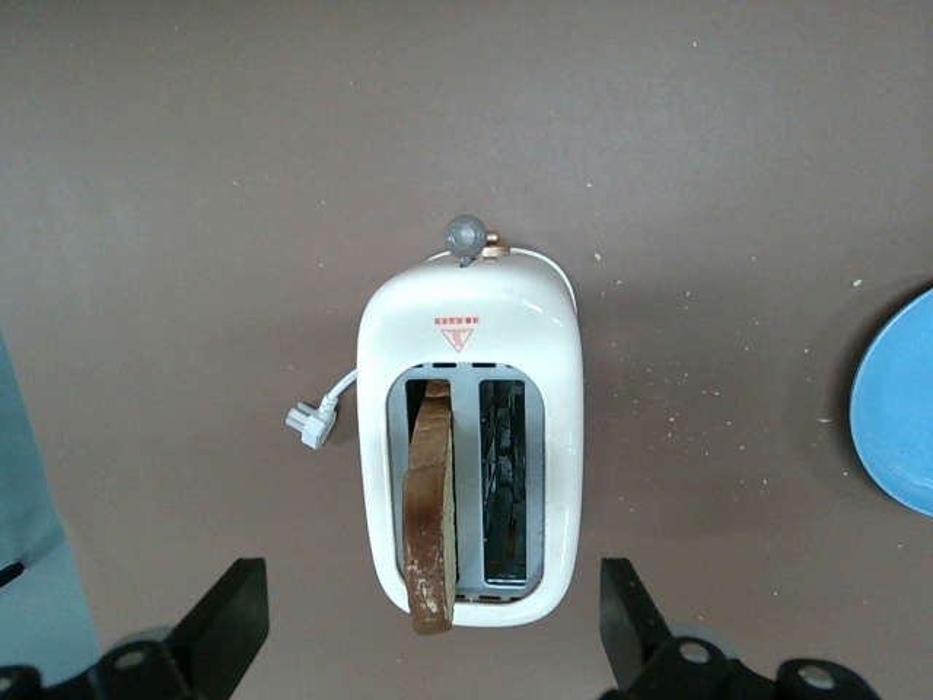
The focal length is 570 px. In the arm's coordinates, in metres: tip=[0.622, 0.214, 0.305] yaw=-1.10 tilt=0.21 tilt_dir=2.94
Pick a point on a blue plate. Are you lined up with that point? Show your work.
Blue plate: pixel (892, 393)
Where the gripper would land: (491, 394)
Error right in the image ≈ 0.297 m
Error up in the image ≈ -0.041 m
Image right, in the arm's axes = (cos(yaw), sin(yaw)) = (cos(-1.10), sin(-1.10)) = (0.454, -0.891)
Image up, in the arm's axes = (-sin(yaw), cos(yaw)) = (0.891, 0.454)
Move = error right × image right + error up × image up = 0.297 × (0.454, -0.891) + (-0.041) × (0.891, 0.454) = (0.098, -0.283) m
New position = tip + move = (0.622, 0.214) + (0.098, -0.283) = (0.720, -0.069) m
Length of the move = √(0.098² + (-0.283)²) = 0.299 m
Lined up (within 0.02 m)? 0.299 ≥ 0.02, so no
